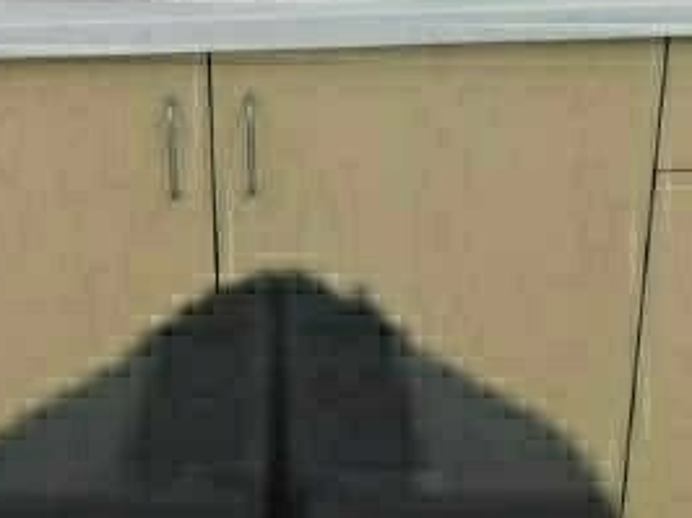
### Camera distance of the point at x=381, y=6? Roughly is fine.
1.6 metres

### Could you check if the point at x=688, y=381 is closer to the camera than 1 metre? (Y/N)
N

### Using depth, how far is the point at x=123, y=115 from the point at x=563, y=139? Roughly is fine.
0.4 metres

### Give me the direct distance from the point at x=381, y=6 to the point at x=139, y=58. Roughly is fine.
0.2 metres

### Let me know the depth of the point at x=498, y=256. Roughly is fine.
1.7 metres

